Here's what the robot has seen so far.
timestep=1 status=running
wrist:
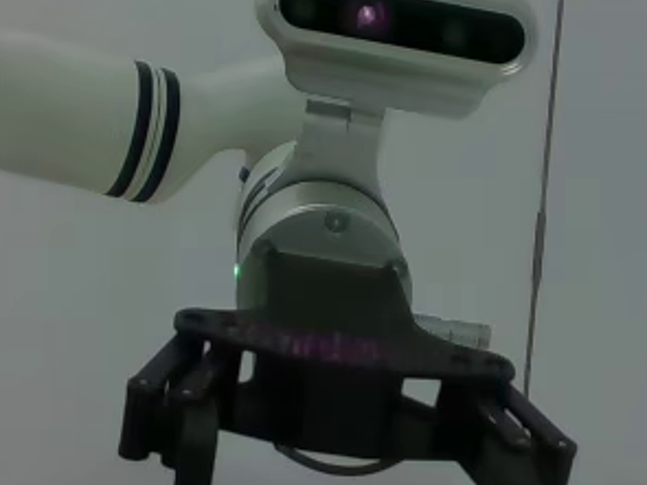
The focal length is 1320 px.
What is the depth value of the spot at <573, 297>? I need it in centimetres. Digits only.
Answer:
86.5
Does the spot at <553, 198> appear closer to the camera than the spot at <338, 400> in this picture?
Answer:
no
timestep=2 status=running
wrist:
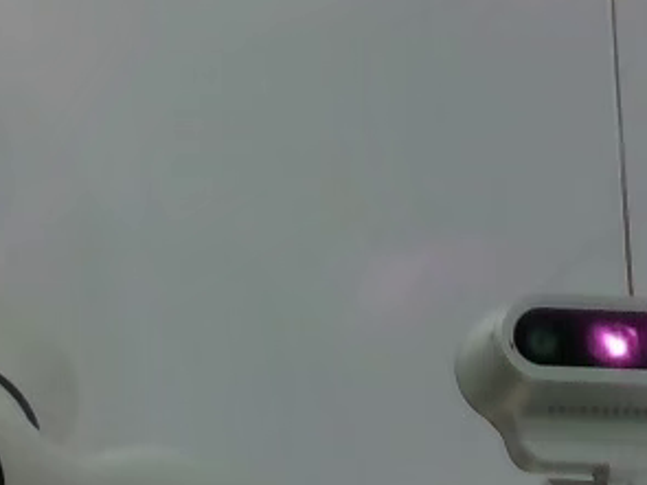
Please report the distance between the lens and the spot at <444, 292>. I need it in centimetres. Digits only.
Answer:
78.7
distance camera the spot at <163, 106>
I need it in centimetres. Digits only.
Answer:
80.7
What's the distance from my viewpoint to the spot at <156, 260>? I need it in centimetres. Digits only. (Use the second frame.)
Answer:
80.8
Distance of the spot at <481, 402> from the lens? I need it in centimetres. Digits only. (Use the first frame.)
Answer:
43.7
